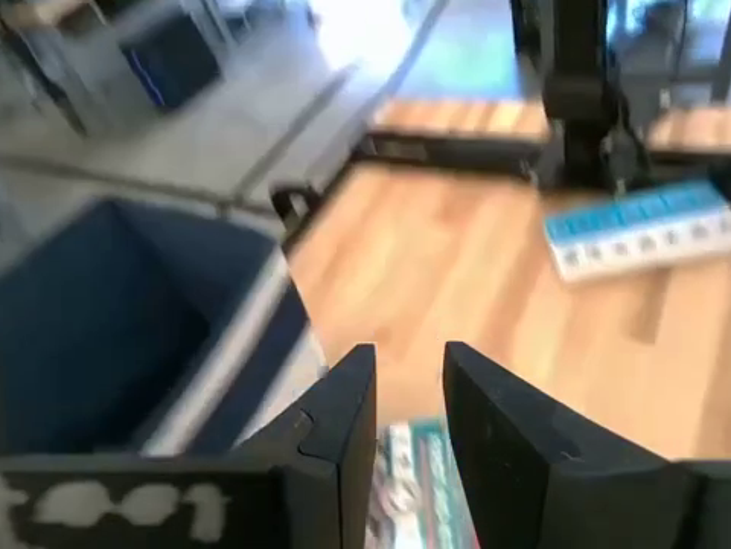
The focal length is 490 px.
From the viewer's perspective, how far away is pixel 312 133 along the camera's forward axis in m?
2.598

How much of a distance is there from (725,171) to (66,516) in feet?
2.325

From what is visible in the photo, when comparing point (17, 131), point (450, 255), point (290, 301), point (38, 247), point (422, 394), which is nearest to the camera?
point (290, 301)

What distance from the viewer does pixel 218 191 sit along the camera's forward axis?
2.478 metres

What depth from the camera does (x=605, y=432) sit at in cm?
6.5

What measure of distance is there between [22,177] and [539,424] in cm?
406.9

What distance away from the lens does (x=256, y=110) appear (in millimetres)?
2969

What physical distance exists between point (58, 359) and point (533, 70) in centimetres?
248.2

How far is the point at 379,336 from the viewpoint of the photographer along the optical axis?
60.5 cm

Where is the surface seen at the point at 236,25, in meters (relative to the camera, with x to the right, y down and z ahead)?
(-1.009, -1.956, 3.876)

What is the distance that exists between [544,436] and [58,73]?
4.195 metres

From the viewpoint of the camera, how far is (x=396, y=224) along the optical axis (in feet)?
2.383

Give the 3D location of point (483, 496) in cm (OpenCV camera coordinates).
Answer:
(1.9, 3.6, 8.0)

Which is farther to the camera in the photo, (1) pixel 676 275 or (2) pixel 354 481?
(1) pixel 676 275

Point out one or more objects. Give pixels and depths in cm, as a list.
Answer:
- packet (411, 473): 43.9 cm

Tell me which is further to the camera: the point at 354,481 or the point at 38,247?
the point at 38,247

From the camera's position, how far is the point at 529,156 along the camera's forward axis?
0.705 meters

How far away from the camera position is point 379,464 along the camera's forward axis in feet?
1.483
